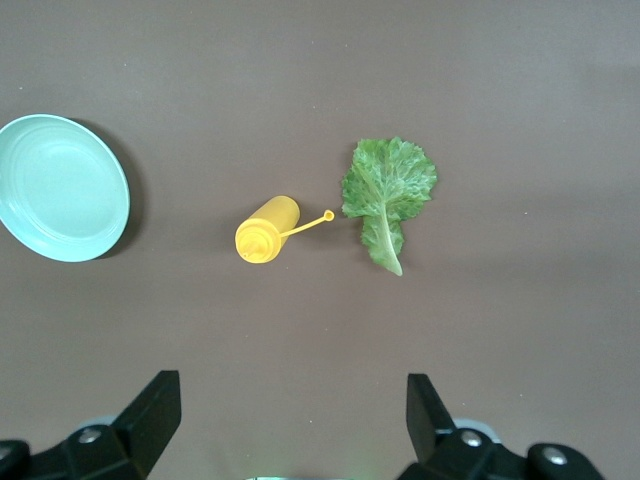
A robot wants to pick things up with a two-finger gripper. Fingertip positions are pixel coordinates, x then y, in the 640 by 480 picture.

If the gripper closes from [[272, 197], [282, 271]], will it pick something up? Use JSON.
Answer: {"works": true}

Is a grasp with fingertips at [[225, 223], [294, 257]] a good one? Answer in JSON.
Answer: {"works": true}

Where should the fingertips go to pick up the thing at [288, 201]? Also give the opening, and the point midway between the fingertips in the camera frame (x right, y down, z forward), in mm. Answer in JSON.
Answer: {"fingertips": [[259, 193], [279, 274]], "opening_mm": 90, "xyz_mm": [-55, -7, 404]}

